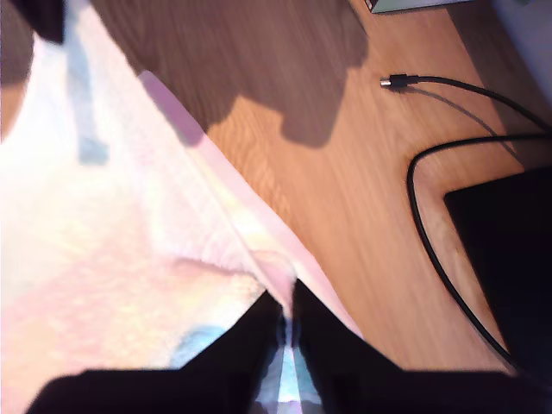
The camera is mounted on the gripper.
| camera-to-towel at (113, 242) distance | 18.7 centimeters |
| the surface at (86, 128) vs the surface at (251, 166) closest | The surface at (86, 128) |
| the surface at (466, 64) range from camera | 33.1 centimeters |
| distance camera to the surface at (51, 233) | 18.1 centimeters |
| the surface at (7, 92) depth | 21.9 centimeters |
